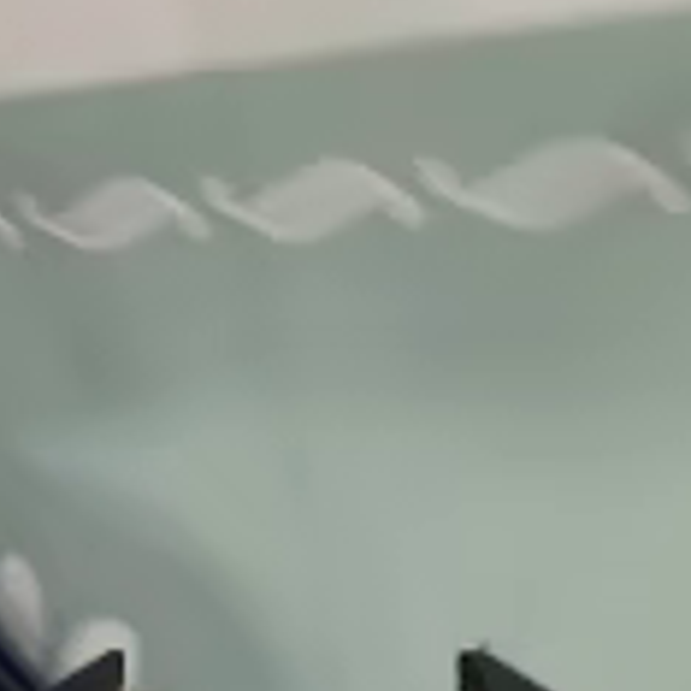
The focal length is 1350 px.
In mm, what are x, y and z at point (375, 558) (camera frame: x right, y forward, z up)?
(5, 210, -33)

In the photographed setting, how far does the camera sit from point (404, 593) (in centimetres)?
20.9

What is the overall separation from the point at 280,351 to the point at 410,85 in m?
0.047

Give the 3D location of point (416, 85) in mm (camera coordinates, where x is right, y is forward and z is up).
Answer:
(9, 184, 35)

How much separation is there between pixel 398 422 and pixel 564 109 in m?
0.052

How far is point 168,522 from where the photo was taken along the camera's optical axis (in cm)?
22.9

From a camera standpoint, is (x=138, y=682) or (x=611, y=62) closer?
(x=611, y=62)

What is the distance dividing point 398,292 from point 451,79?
31 millimetres

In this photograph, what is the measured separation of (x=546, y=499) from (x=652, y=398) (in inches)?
0.87

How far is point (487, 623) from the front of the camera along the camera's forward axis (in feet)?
0.667

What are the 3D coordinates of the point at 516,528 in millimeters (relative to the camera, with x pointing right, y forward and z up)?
(25, 196, -27)

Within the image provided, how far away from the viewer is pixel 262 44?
0.633 ft

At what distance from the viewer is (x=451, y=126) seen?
183mm

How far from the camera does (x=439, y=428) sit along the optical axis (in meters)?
0.197

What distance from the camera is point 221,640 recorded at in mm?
231

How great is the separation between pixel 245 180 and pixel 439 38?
3.8 cm

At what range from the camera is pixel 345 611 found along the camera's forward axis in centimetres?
21.6

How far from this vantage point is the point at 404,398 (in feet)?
0.652

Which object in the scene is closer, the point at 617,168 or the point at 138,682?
the point at 617,168

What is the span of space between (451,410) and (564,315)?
2.3cm
